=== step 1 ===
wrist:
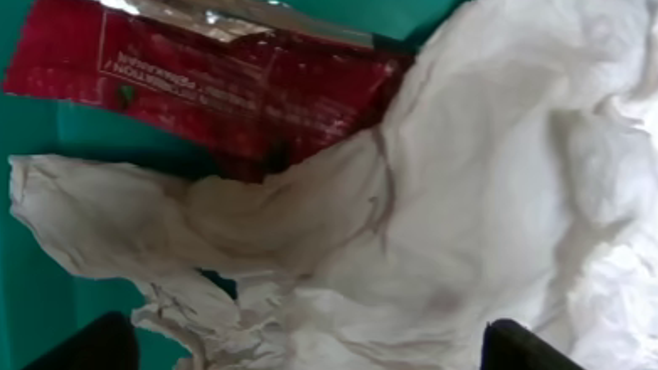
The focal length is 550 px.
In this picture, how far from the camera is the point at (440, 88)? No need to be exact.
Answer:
11 cm
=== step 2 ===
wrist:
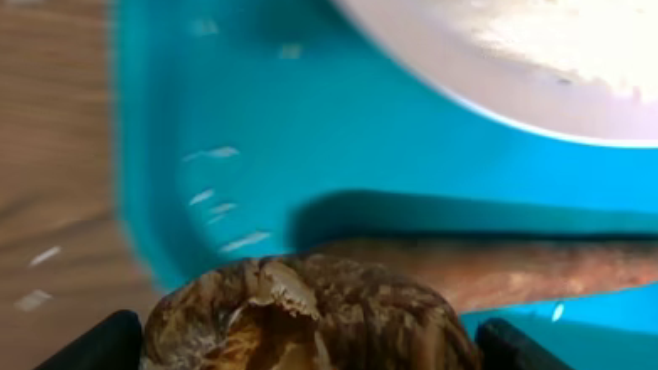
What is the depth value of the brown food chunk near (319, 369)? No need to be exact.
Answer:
8 cm
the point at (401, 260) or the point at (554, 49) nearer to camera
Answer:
the point at (554, 49)
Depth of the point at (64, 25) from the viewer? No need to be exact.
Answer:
16 cm
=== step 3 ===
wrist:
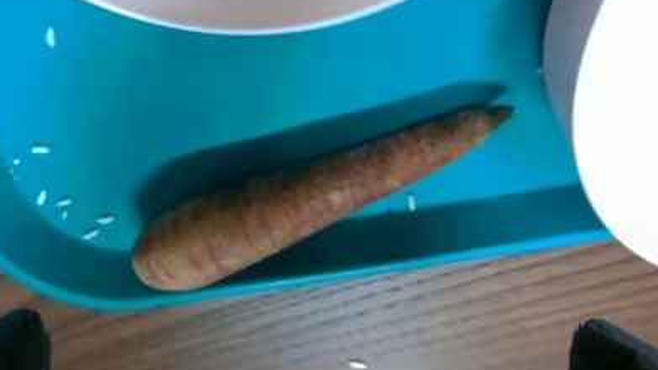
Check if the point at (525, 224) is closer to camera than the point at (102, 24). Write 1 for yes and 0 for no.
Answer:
0
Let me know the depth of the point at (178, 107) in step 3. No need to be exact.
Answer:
17 cm
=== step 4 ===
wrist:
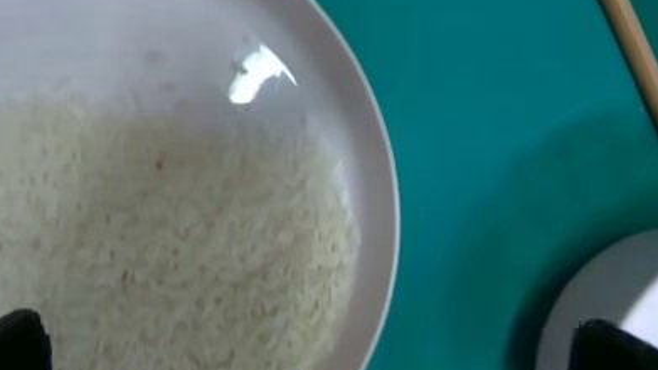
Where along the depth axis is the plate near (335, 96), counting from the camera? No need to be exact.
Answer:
17 cm
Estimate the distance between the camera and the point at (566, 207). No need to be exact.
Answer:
19 cm
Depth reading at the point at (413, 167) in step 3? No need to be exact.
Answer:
17 cm
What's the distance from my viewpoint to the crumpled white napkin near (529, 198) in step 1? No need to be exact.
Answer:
11 cm
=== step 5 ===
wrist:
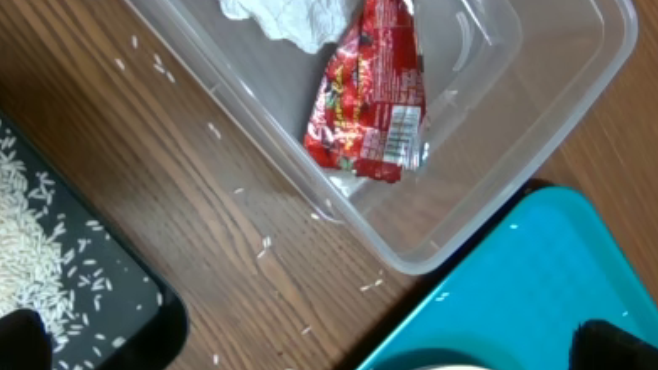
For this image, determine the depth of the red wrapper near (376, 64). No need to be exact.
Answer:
31 cm
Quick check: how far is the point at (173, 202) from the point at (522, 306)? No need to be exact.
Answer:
26 cm
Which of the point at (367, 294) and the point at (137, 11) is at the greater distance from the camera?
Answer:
the point at (367, 294)
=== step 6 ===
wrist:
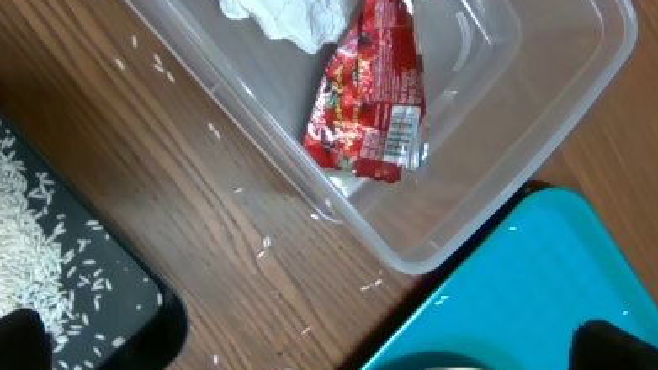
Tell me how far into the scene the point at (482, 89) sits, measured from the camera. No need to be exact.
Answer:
36 cm
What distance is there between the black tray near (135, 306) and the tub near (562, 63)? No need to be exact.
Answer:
27 cm
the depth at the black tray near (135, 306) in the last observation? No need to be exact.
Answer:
30 cm
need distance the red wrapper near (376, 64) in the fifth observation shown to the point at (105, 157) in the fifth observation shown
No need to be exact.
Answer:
16 cm
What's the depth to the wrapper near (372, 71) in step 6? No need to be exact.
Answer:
31 cm
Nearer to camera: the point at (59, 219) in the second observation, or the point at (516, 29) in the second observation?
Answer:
the point at (516, 29) in the second observation
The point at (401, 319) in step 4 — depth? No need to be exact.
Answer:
19 cm
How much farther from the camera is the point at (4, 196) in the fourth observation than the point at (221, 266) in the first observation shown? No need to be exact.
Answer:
4 cm
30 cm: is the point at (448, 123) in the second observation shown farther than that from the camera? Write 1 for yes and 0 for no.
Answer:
0
